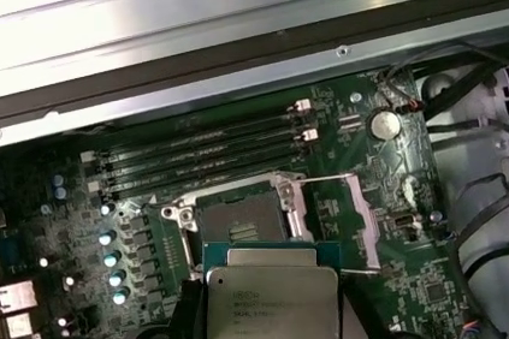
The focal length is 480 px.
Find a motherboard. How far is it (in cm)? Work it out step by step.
Location: (118, 210)
Edge pixels: (45, 286), (443, 205)
Size in the image = sqrt((443 - 45)^2 + (286 - 205)^2) = 406 px
Physical size ≈ 28.1 cm
Depth = focal length * physical size / size in the image = 480 * 28.1 / 406 = 33.2 cm
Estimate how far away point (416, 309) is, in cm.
33.3
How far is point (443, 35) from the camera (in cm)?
18.8
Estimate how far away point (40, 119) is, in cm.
18.2
